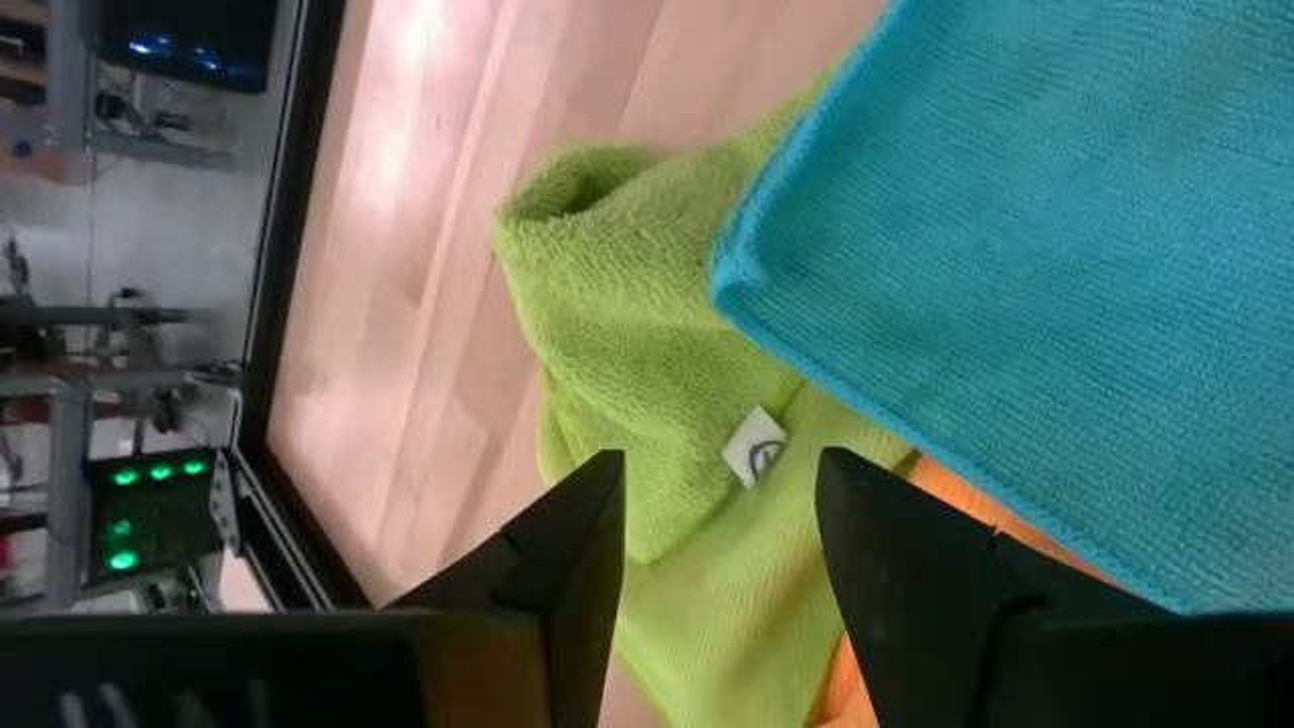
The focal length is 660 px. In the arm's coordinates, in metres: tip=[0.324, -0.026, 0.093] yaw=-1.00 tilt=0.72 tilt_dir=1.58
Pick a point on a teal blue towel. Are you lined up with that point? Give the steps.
Teal blue towel: pixel (1003, 253)
Spot straight below the gripper: (871, 444)
Gap right in the picture ≈ 0.032 m
Gap up in the picture ≈ 0.046 m
Picture right, in the arm's axes = (cos(yaw), sin(yaw)) = (cos(-1.00), sin(-1.00)) = (0.540, -0.841)
Picture up, in the arm's axes = (-sin(yaw), cos(yaw)) = (0.841, 0.540)
Move = gap right · picture right + gap up · picture up = 0.032 · (0.540, -0.841) + 0.046 · (0.841, 0.540) = (0.056, -0.002) m
Target = tip + move = (0.324, -0.026) + (0.056, -0.002) = (0.380, -0.028) m
Length of the move = √(0.056² + (-0.002)²) = 0.056 m
Lined up (within 0.02 m)? 0.056 ≥ 0.02, so no
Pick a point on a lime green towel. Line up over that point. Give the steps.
Lime green towel: pixel (658, 377)
Spot straight below the gripper: (871, 444)
Gap right in the picture ≈ -0.060 m
Gap up in the picture ≈ 0.017 m
Picture right, in the arm's axes = (cos(yaw), sin(yaw)) = (cos(-1.00), sin(-1.00)) = (0.540, -0.841)
Picture up, in the arm's axes = (-sin(yaw), cos(yaw)) = (0.841, 0.540)
Move = gap right · picture right + gap up · picture up = -0.060 · (0.540, -0.841) + 0.017 · (0.841, 0.540) = (-0.018, 0.060) m
Target = tip + move = (0.324, -0.026) + (-0.018, 0.060) = (0.306, 0.034) m
Length of the move = √((-0.018)² + 0.060²) = 0.063 m
Lined up before moving (within 0.02 m)? 0.063 ≥ 0.02, so no
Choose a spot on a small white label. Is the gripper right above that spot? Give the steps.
Small white label: pixel (757, 443)
Spot straight below the gripper: (871, 444)
Gap right in the picture ≈ -0.035 m
Gap up in the picture ≈ -0.003 m
Picture right, in the arm's axes = (cos(yaw), sin(yaw)) = (cos(-1.00), sin(-1.00)) = (0.540, -0.841)
Picture up, in the arm's axes = (-sin(yaw), cos(yaw)) = (0.841, 0.540)
Move = gap right · picture right + gap up · picture up = -0.035 · (0.540, -0.841) + (-0.003) · (0.841, 0.540) = (-0.021, 0.028) m
Target = tip + move = (0.324, -0.026) + (-0.021, 0.028) = (0.303, 0.002) m
Length of the move = √((-0.021)² + 0.028²) = 0.035 m
Lined up (within 0.02 m)? 0.035 ≥ 0.02, so no
